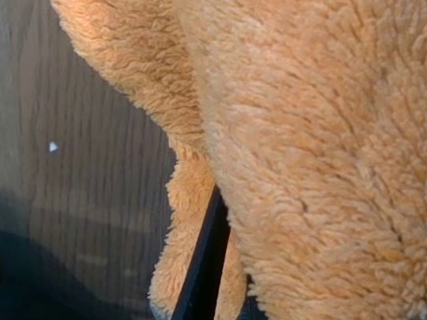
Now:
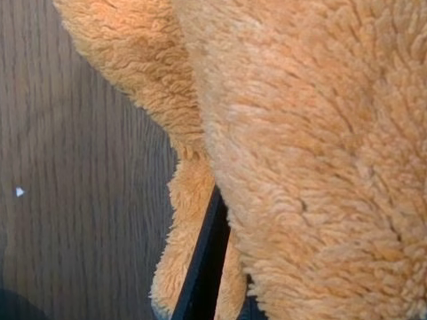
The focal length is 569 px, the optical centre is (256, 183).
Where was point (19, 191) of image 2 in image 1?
[53, 145]
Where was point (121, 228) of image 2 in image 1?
[150, 195]
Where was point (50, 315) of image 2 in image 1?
[71, 269]
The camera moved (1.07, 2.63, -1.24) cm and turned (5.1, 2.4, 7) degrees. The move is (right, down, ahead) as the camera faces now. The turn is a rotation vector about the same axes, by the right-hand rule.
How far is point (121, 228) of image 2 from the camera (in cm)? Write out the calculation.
Same point in image 1: (150, 195)
Lens distortion: small
Corrected for the turn = (150, 195) rotated by (-5.1, -2.4, -7) degrees = (130, 261)
Shift in y = 261 − 228 = 33 px
Pixels from centre = 261 − 183 = 78 px
Depth = (focal length × move down − pixels from centre × move ahead) / shift = (569 × 2.63 − 78 × (-1.24)) / 33 = (1496.47 − (-96.72)) / 33 = 1593.19 / 33 = 48.3 cm
